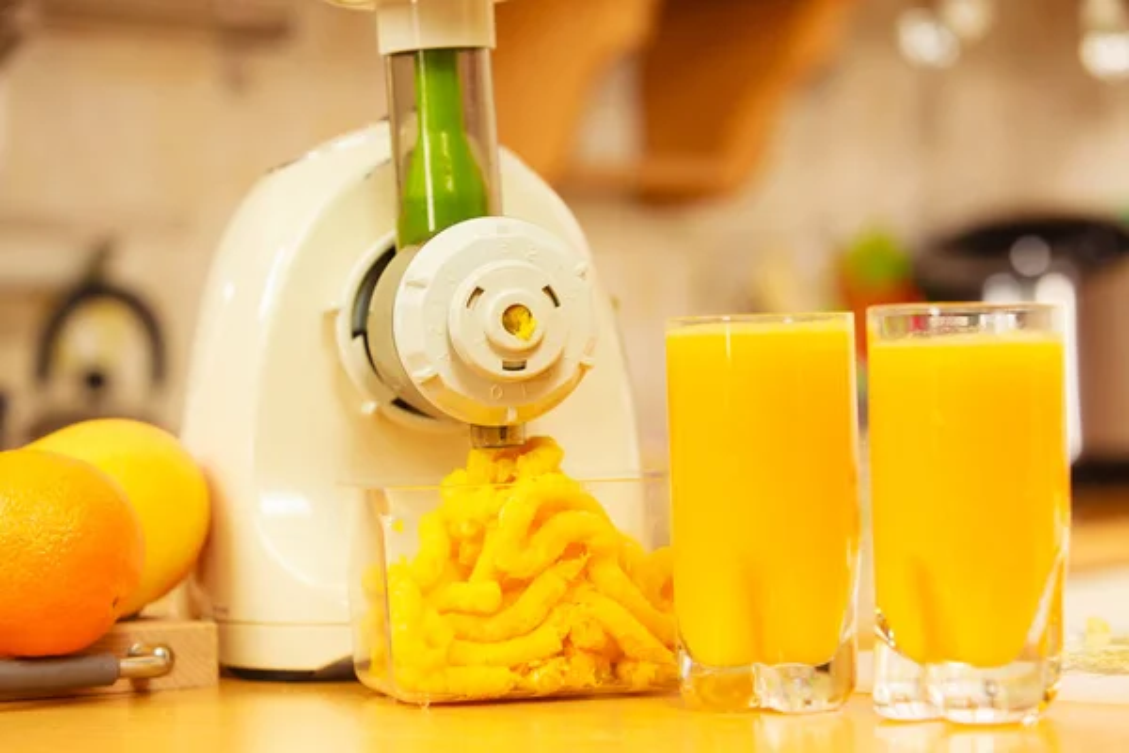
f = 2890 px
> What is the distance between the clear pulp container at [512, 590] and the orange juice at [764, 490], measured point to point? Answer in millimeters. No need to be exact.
106
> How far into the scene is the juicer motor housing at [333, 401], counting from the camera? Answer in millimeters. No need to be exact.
1196
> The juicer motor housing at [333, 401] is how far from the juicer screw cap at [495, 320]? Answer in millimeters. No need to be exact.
138
